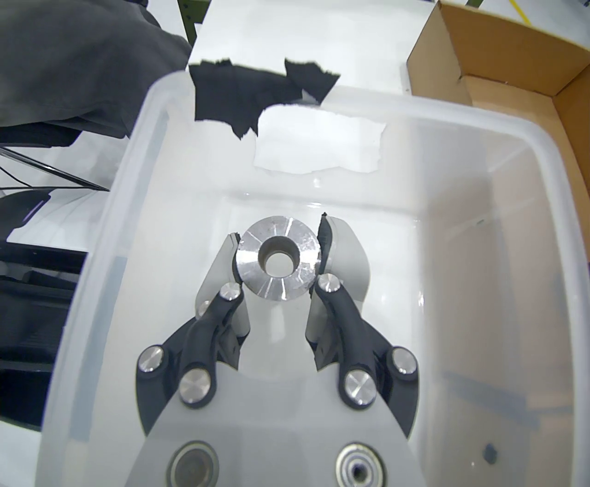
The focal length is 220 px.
distance camera the point at 127,169
I need it in millimetres. 86 millimeters
What's the z-distance of the point at 274,317 from the camera (millimetres)? 164 millimeters
How far is the point at 292,46 from me, looking through this camera (millimetres)? 250 millimeters
